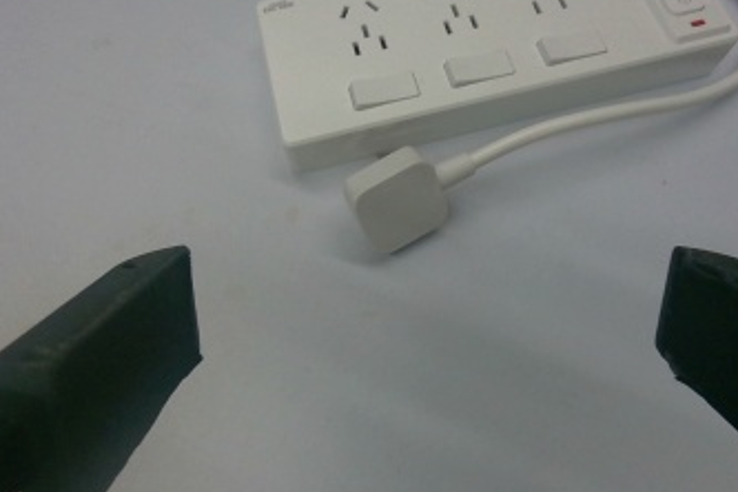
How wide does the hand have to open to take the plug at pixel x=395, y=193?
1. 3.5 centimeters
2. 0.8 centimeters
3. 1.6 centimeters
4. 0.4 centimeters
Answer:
1.
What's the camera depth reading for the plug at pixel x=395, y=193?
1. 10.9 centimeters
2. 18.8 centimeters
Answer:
2.
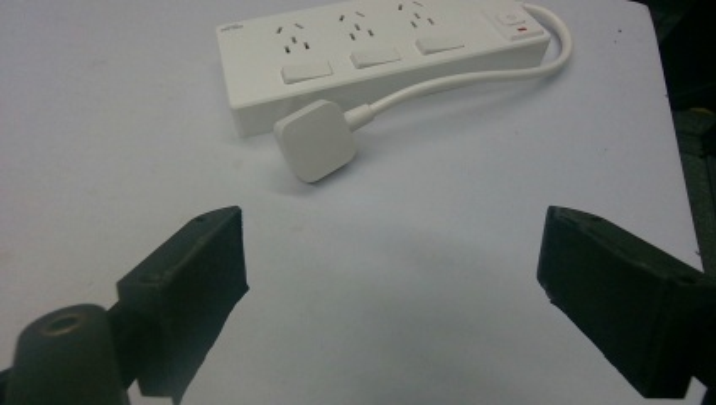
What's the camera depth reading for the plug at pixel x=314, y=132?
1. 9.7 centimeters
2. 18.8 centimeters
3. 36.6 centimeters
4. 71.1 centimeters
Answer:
2.
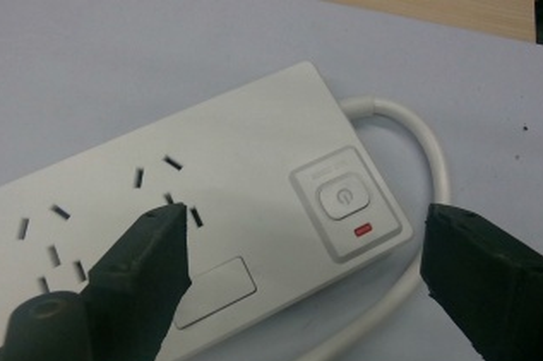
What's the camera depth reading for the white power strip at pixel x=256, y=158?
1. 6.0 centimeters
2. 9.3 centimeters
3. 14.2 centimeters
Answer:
3.
